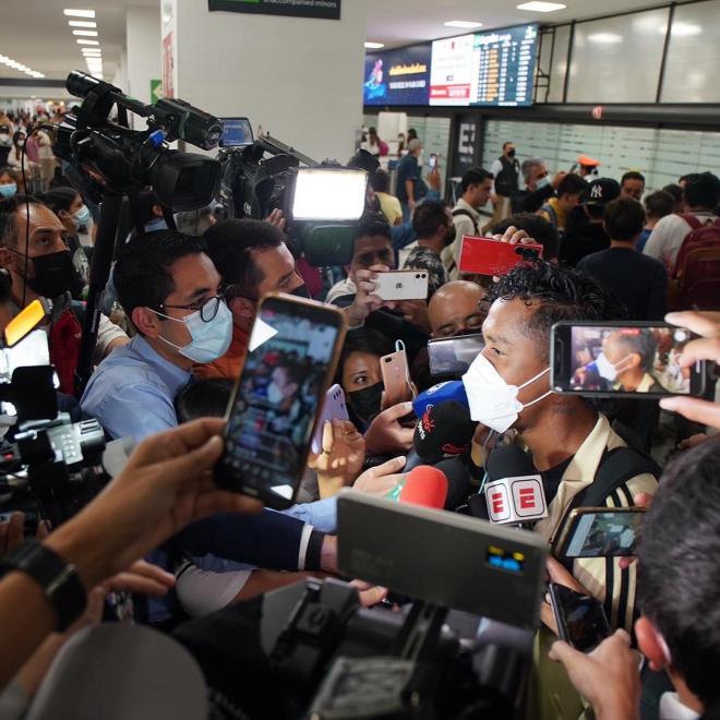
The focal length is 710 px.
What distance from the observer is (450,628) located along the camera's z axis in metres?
0.72

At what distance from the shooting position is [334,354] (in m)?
0.86

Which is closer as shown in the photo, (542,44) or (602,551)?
(602,551)

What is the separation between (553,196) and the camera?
19.8 ft

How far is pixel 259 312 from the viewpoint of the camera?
0.94 metres

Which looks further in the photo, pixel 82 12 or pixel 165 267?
pixel 82 12

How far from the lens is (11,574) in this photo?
64cm

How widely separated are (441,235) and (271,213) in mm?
1498

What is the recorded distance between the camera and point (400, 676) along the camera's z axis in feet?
1.87

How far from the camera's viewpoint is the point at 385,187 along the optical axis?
5.93 metres

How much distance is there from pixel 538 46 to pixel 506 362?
8.01m

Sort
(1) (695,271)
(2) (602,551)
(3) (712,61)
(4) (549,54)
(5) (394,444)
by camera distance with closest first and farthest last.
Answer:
(2) (602,551) < (5) (394,444) < (1) (695,271) < (3) (712,61) < (4) (549,54)

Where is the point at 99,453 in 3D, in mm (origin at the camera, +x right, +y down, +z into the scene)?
(-405, 145, 1111)

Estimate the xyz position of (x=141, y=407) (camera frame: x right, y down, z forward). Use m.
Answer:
(-0.54, 0.12, 1.76)

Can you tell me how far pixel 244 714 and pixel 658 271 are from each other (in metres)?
3.47

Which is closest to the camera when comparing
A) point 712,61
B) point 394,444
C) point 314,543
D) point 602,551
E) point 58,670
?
point 58,670

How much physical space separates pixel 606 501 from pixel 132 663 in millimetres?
1017

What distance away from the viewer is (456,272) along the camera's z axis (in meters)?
4.16

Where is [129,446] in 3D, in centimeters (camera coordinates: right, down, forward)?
(-37, 14, 115)

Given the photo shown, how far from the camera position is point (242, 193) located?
2867 millimetres

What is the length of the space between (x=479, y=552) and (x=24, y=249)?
241 cm

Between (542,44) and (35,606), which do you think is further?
(542,44)

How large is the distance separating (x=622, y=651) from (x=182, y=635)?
64 cm
